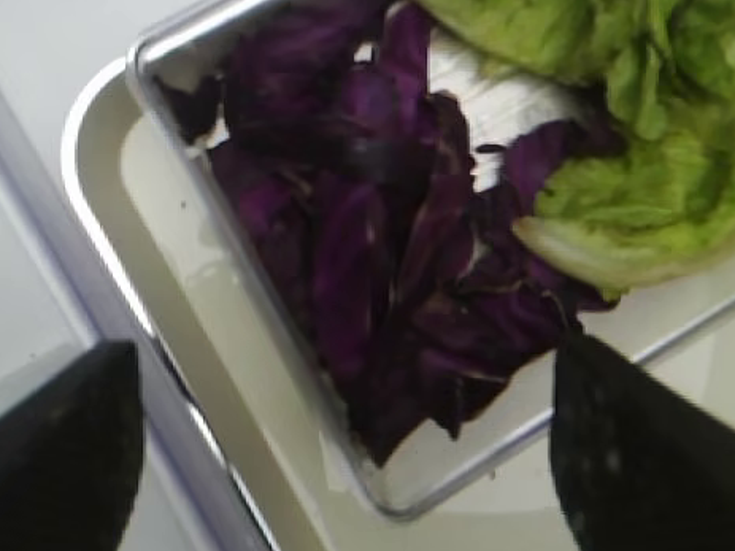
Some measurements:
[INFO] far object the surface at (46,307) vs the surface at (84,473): surface at (46,307)
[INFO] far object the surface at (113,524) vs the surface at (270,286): surface at (270,286)
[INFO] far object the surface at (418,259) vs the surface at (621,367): surface at (418,259)
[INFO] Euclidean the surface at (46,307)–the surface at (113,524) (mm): 137
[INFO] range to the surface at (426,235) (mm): 214
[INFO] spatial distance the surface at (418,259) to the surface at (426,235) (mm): 7
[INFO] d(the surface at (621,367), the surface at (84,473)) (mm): 71
